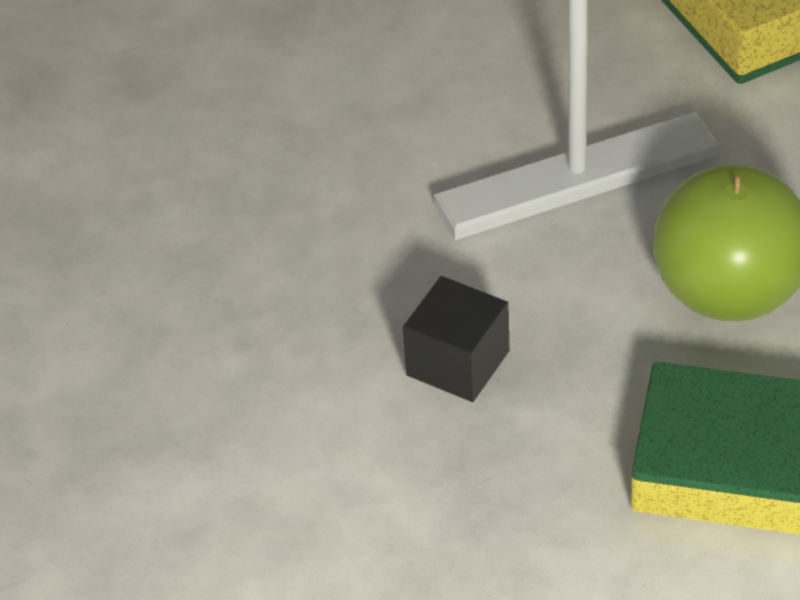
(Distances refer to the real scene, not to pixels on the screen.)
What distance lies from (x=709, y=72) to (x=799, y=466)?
0.32 meters

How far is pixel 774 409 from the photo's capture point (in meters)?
1.22

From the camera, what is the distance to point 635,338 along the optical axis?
1.30 meters

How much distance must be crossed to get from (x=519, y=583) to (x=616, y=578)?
0.05m

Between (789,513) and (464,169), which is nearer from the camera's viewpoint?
(789,513)

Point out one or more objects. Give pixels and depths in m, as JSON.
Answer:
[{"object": "cube", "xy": [456, 338], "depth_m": 1.251}]

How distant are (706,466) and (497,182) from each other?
24.0 cm

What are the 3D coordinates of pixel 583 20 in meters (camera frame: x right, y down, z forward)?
(0.096, -0.146, 1.282)

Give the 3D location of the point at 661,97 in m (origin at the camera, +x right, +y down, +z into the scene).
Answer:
(0.151, -0.117, 1.419)

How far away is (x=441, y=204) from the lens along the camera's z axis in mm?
1356

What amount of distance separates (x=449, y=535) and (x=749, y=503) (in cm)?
14.8

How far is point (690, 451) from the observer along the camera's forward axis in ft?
3.95

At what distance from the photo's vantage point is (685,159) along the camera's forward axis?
4.509 feet

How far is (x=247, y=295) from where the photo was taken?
1.33 meters

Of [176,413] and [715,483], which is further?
[176,413]

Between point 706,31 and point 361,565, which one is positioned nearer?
point 361,565

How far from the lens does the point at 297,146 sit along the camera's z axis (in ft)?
4.62

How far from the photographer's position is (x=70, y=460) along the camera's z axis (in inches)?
49.68
